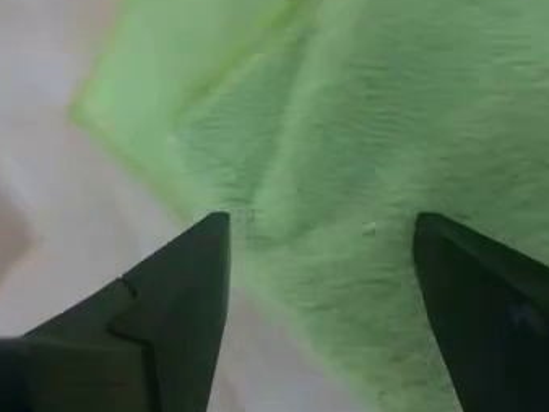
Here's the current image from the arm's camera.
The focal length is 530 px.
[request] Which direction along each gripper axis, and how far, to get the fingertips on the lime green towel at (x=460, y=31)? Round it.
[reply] It's 0.03 metres to the right, 0.04 metres up and 0.02 metres forward in the gripper's frame.
